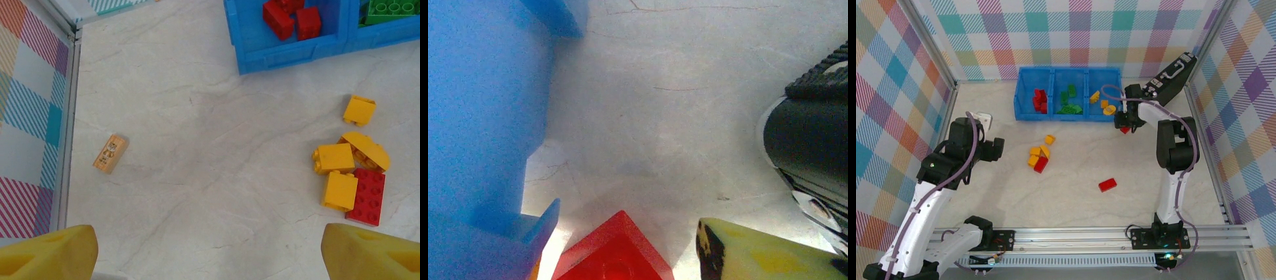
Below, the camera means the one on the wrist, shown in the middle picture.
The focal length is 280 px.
The sideways and vertical offset from the gripper's axis to the red brick near (613, 263) is 0.1 cm left and 0.6 cm down.
